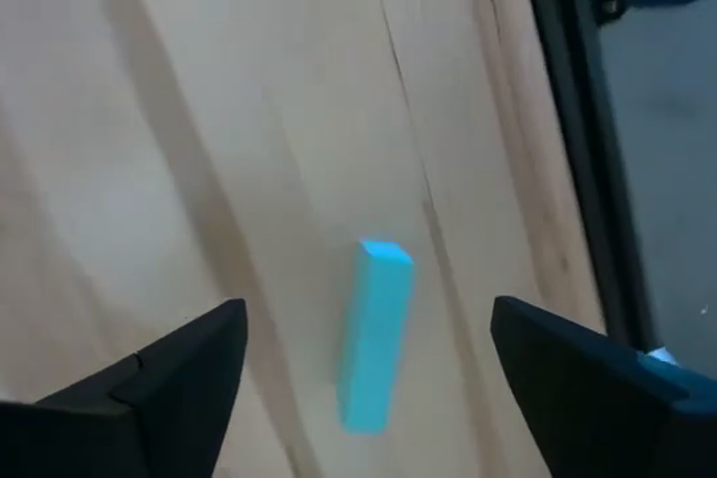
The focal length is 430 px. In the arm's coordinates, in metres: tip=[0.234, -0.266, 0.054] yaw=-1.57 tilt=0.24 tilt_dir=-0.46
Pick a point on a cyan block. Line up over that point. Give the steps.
Cyan block: pixel (380, 304)
Spot straight below the gripper: (338, 269)
Error right in the image ≈ 0.011 m
Error up in the image ≈ -0.008 m
Image right, in the arm's axes = (cos(yaw), sin(yaw)) = (cos(-1.57), sin(-1.57)) = (0.001, -1.000)
Image up, in the arm's axes = (-sin(yaw), cos(yaw)) = (1.000, 0.001)
Move = error right × image right + error up × image up = 0.011 × (0.001, -1.000) + (-0.008) × (1.000, 0.001) = (-0.008, -0.011) m
Goal = tip + move = (0.234, -0.266) + (-0.008, -0.011) = (0.226, -0.277) m
Distance to move = √((-0.008)² + (-0.011)²) = 0.014 m
Lined up before moving (within 0.02 m)? 0.014 < 0.02, so yes
